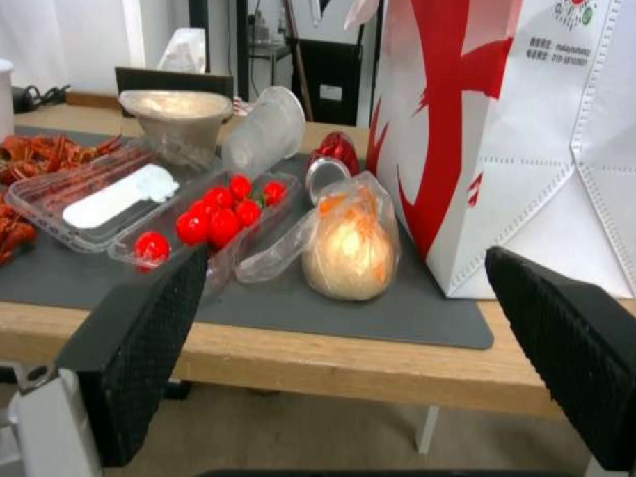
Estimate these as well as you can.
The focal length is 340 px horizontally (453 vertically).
**What is the distance between the camera and the red-and-white takeout bag at x=525, y=126 (cm)? Number only.**
25.3

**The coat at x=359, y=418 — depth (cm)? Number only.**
not in the image

